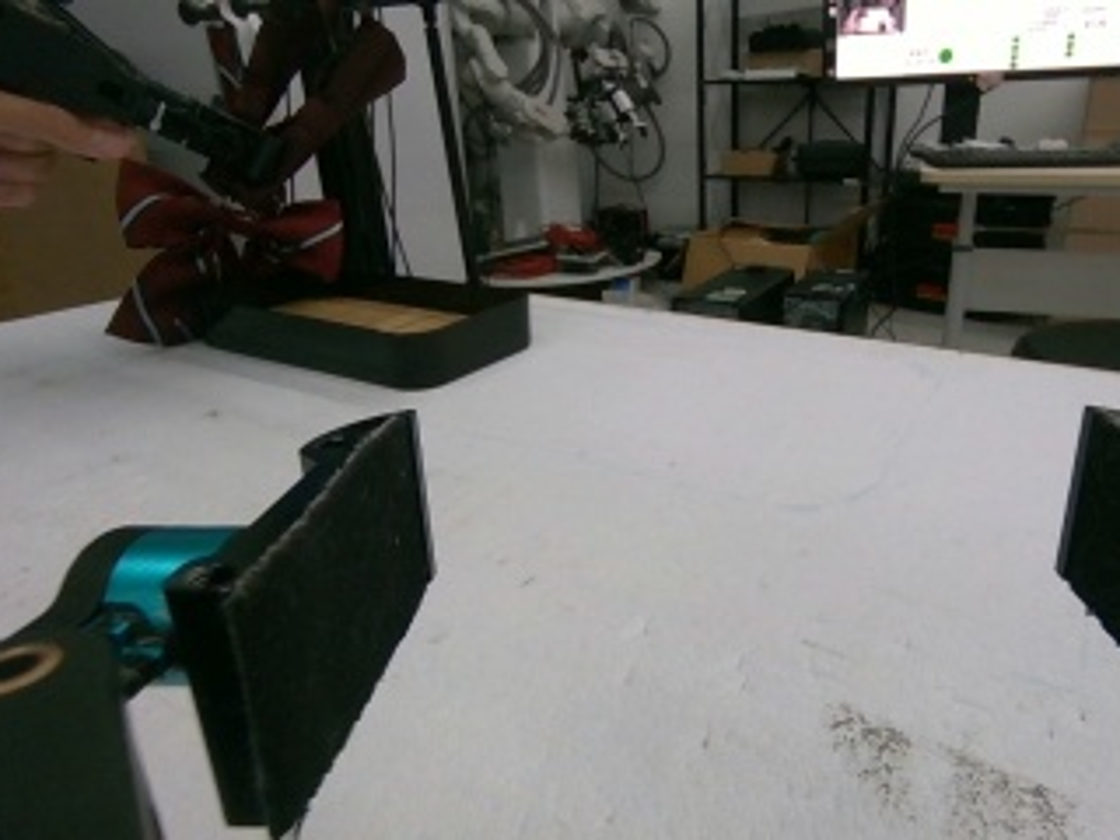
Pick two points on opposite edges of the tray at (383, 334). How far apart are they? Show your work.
Actual size ≈ 19.2 cm
Opposite edges: (211, 332), (530, 332)
Size in the image = 530 − 211 = 319 px
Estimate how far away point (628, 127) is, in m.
2.671
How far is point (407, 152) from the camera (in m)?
1.701
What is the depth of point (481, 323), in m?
0.398
